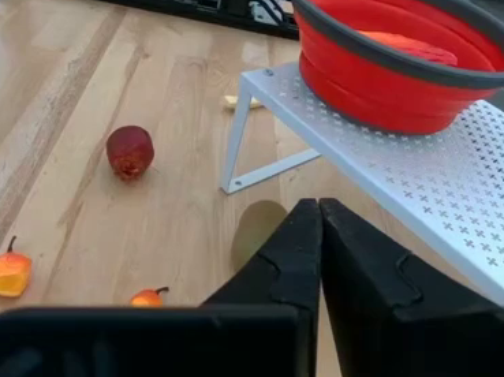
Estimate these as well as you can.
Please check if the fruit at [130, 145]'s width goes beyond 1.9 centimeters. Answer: yes
